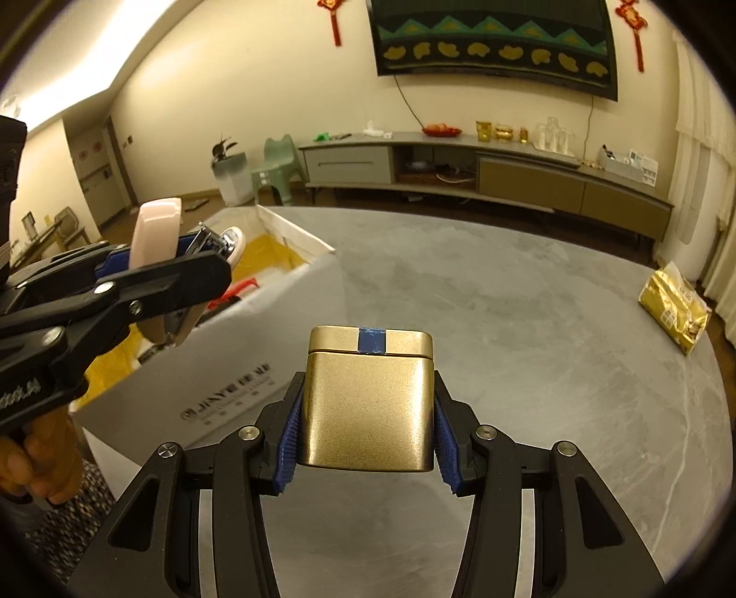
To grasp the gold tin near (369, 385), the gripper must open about 4.5cm.
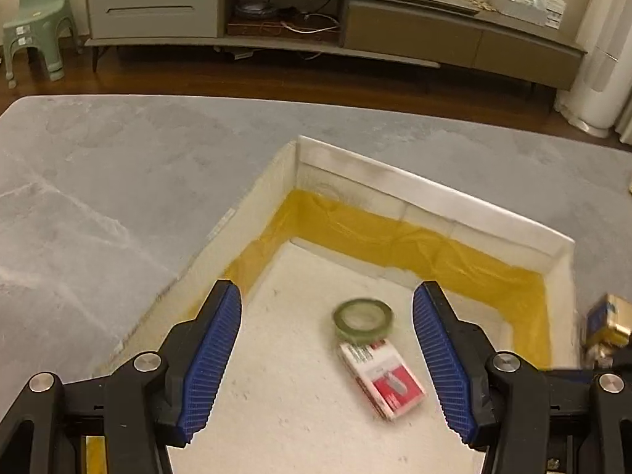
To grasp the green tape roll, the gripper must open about 4.7cm.
